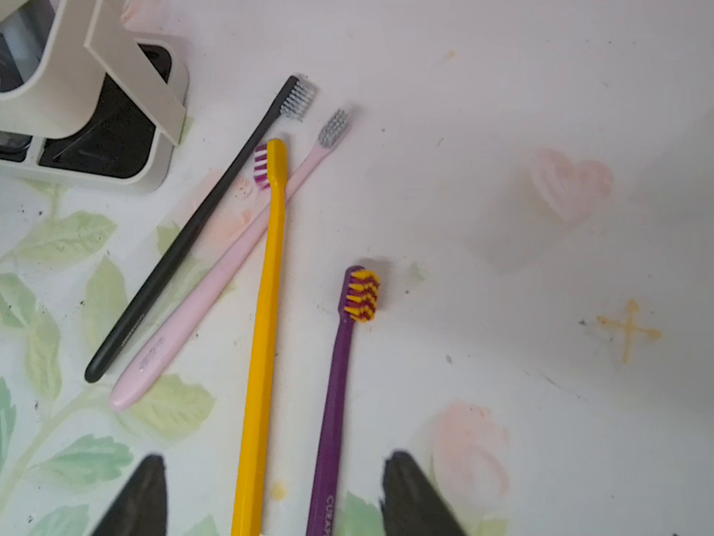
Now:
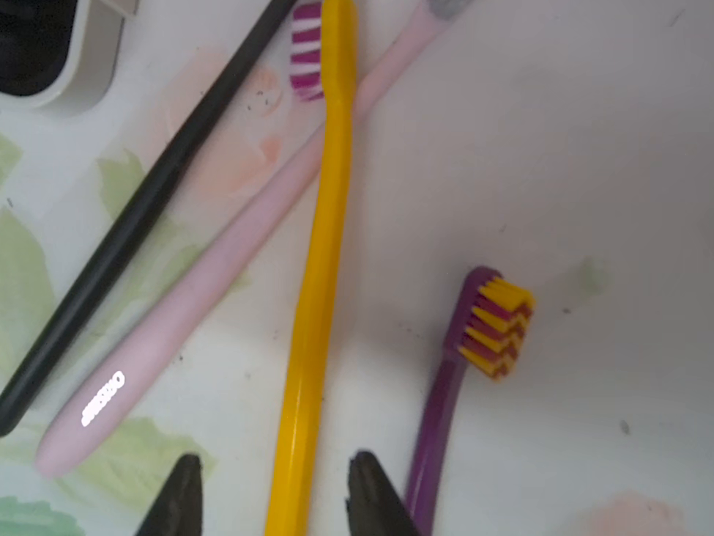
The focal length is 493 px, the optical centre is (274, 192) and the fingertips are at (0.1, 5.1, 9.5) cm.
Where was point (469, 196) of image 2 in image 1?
[348, 232]
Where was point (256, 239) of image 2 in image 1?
[237, 263]
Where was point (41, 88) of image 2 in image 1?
[131, 175]
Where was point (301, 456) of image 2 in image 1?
[264, 392]
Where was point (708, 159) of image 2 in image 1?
[467, 207]
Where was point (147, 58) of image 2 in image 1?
[184, 171]
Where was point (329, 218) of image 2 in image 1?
[273, 252]
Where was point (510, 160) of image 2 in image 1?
[367, 213]
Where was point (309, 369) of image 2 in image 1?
[267, 339]
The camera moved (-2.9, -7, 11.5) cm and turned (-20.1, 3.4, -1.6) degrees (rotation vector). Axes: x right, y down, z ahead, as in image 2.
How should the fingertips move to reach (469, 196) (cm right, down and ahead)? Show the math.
Same point in image 1: (348, 232)
Lens distortion: small
Corrected for the turn = (348, 232) rotated by (20.1, -3.4, 1.6) degrees = (321, 58)
Disparity in x = 321 - 469 = -148 px
Pixels from centre = 321 - 274 = 47 px
Depth = (focal length × move right - pixels from centre × move ahead) / disparity = (493 × (-2.9) - 47 × 11.5) / (-148) = (-1429.7 - 540.5) / (-148) = -1970.2 / (-148) = 13.3 cm
Right of the camera = (x - centre x) × depth / focal length = (469 - 274) × 13.3 / 493 = 5.3 cm
Down from the camera = (y - centre y) × depth / focal length = (196 - 192) × 13.3 / 493 = 0.1 cm
From the fingertips = (right, down, depth) - fingertips = (5.3, 0.1, 13.3) - (0.1, 5.1, 9.5) = (5.2, -5.0, 3.8) cm
Would closing now pinch that exact spot? no
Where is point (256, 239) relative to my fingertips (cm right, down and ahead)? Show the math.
Same point in image 1: (237, 263)
Lens distortion: small
Corrected for the turn = (237, 263) rotated by (20.1, -3.4, 1.6) degrees = (207, 86)
Disparity in y = 86 - 239 = -153 px
Pixels from centre = 86 - 192 = -106 px
Depth = (focal length × move down - pixels from centre × move ahead) / disparity = (493 × (-7) - (-106) × 11.5) / (-153) = (-3451 - (-1219)) / (-153) = -2232 / (-153) = 14.6 cm
Right of the camera = (x - centre x) × depth / focal length = (256 - 274) × 14.6 / 493 = -0.5 cm
Down from the camera = (y - centre y) × depth / focal length = (239 - 192) × 14.6 / 493 = 1.4 cm
From the fingertips = (right, down, depth) - fingertips = (-0.5, 1.4, 14.6) - (0.1, 5.1, 9.5) = (-0.6, -3.7, 5.1) cm
Would closing now pinch that exact spot? no
